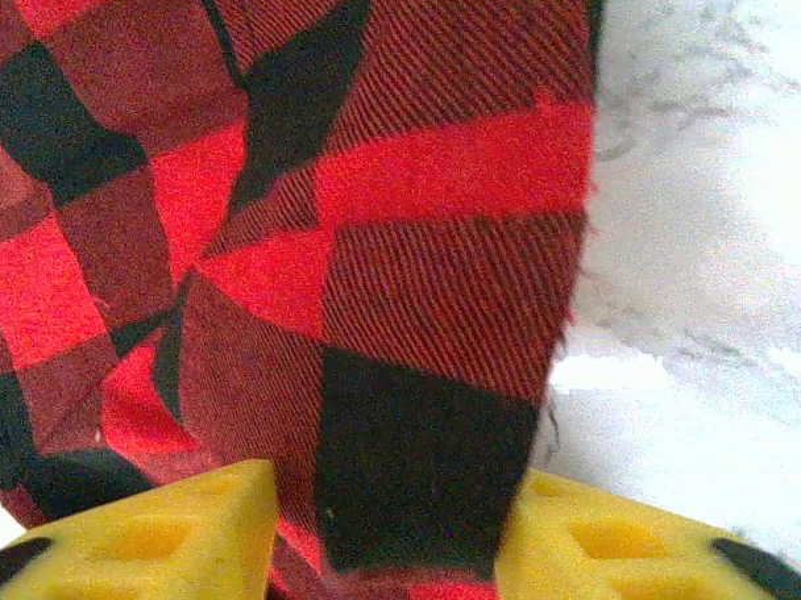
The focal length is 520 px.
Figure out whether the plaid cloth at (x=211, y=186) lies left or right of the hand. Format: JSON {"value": "left"}
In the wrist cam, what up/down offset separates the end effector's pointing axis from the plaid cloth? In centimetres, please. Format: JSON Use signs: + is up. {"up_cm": 4}
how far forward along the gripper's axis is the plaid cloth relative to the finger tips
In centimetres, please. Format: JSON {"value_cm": 6}
